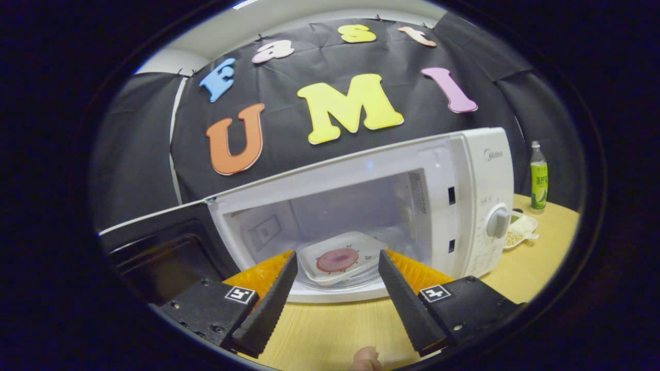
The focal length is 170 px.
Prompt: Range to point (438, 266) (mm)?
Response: Roughly 175 millimeters.

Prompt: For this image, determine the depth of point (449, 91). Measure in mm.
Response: Depth: 445 millimeters.

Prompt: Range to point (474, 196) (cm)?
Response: Maybe 12.8 centimeters.

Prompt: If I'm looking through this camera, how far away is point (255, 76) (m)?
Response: That's 0.565 meters.

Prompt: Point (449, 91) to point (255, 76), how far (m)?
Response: It's about 0.878 meters.

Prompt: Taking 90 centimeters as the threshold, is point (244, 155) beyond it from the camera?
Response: no

